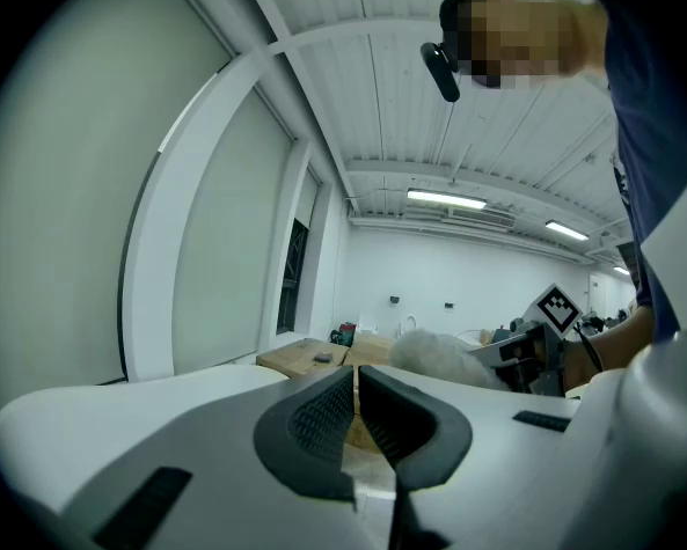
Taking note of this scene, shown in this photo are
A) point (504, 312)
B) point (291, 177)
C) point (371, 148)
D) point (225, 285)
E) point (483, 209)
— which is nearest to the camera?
point (225, 285)

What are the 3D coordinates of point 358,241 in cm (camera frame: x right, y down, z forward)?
(31.4, -71.2, 365.6)

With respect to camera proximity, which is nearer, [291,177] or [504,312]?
[291,177]

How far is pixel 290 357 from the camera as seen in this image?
1180mm

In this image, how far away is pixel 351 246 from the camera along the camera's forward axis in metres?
3.676

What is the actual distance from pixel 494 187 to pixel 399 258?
6.830 feet

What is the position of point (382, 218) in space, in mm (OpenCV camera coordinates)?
(803, -1179, 3480)

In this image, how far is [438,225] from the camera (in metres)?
2.880

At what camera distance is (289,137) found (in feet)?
4.759

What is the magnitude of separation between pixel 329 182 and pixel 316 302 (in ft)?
5.504

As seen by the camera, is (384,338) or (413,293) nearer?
(384,338)

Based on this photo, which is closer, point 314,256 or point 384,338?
point 384,338

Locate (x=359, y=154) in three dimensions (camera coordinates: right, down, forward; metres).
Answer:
(0.197, -1.584, 2.052)

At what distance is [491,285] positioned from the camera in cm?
288.9

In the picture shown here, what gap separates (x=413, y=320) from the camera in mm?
3014

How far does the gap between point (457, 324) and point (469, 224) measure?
6.386ft

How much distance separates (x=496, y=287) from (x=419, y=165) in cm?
286.3

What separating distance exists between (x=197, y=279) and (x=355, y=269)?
2954 mm

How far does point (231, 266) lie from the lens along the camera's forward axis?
43.94 inches

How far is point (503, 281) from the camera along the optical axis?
2823 mm

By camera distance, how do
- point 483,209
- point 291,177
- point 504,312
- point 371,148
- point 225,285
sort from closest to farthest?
point 225,285 → point 291,177 → point 371,148 → point 483,209 → point 504,312

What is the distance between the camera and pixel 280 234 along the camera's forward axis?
145.1 cm

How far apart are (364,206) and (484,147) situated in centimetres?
234.3
